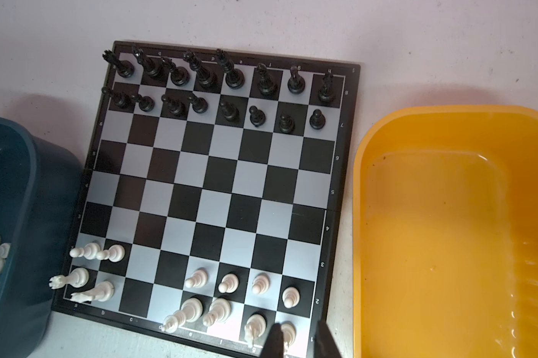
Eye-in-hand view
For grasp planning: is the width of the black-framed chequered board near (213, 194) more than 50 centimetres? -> no
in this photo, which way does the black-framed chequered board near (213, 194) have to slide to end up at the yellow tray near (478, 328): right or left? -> right
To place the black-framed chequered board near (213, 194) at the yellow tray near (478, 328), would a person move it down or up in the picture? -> down
